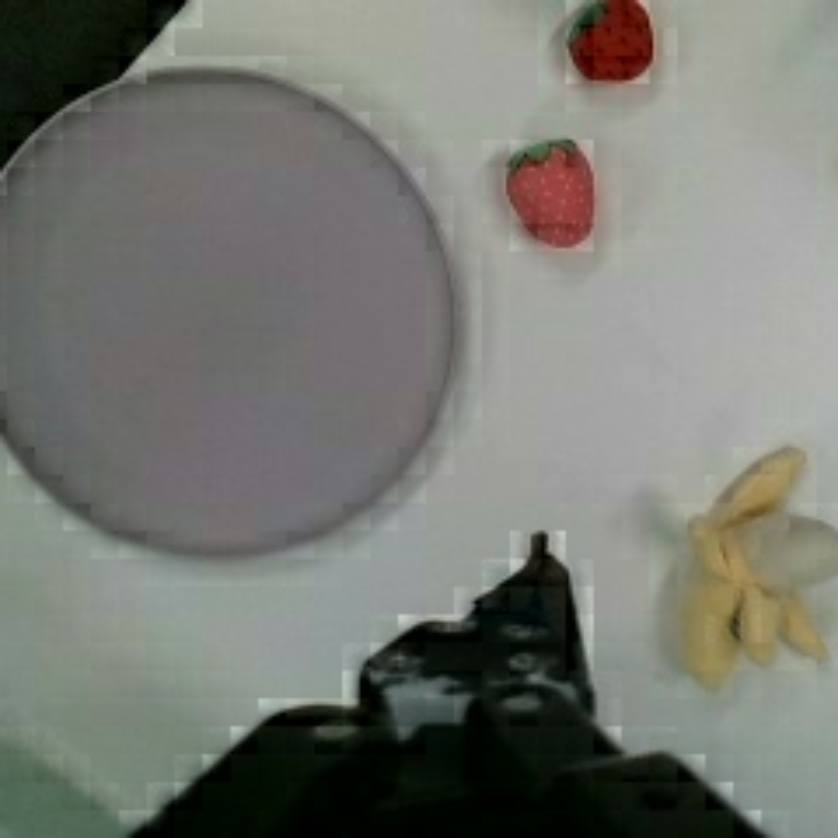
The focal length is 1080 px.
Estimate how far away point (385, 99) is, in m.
0.581
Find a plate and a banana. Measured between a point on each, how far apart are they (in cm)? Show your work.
Plate: pixel (211, 315), depth ≈ 56.7 cm
Banana: pixel (752, 567), depth ≈ 57.9 cm
Difference across the image ≈ 31.7 cm
Depth difference = 57.9 − 56.7 = 1.2 cm
Total distance = √(difference across the image² + depth difference²) = √(31.7² + 1.2²) = 31.7 cm
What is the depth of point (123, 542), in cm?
57.6
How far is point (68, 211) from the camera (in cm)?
55.0
